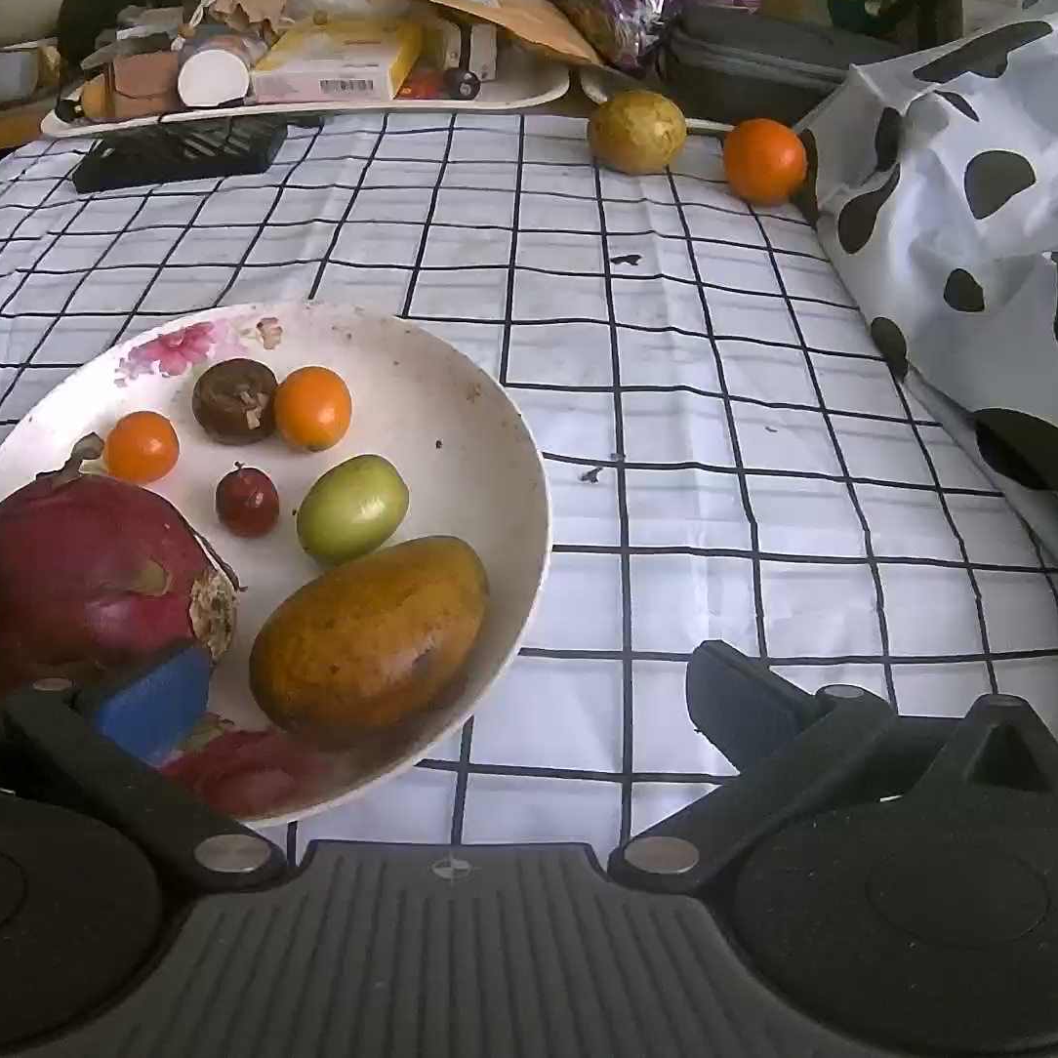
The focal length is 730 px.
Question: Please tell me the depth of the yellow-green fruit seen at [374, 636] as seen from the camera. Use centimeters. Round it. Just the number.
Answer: 18

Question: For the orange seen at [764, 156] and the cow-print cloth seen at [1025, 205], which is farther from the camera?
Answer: orange

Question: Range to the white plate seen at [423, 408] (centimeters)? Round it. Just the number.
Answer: 27

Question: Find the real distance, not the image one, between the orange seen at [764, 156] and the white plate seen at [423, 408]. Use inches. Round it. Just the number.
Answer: 10

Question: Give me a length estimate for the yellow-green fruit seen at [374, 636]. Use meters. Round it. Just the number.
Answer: 0.07

